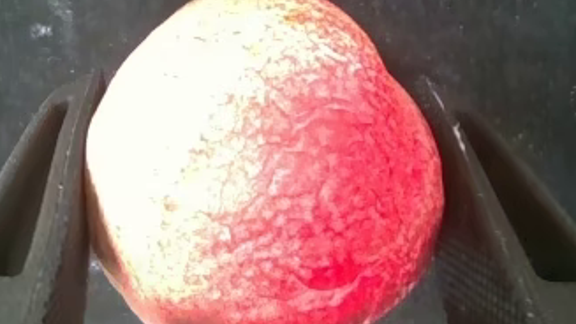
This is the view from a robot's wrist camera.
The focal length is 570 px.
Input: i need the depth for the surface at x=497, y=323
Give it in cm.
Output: 9.4 cm
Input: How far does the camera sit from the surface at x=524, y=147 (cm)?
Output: 14.6 cm
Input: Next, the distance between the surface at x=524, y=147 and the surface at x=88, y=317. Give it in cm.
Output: 12.8 cm
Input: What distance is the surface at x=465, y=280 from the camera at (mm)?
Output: 104 mm
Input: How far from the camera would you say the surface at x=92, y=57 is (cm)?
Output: 13.6 cm
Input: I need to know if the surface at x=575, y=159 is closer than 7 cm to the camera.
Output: No
